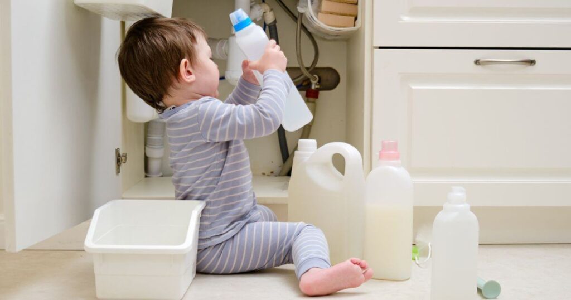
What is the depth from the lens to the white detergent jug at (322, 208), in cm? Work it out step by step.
Edges: (336, 141), (334, 264)
Actual span parallel to the image plane ≈ 25.7 cm
Span in pixels = sqrt((336 - 334)^2 + (264 - 141)^2) = 123 px
Focal length ≈ 620 px
Depth = focal length * actual span / span in pixels = 620 * 25.7 / 123 = 129.5 cm
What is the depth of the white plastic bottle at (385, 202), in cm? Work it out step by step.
Edges: (390, 140), (388, 280)
Actual span parallel to the image plane ≈ 26.9 cm
Span in pixels = sqrt((390 - 388)^2 + (280 - 140)^2) = 140 px
Depth = focal length * actual span / span in pixels = 620 * 26.9 / 140 = 119.1 cm
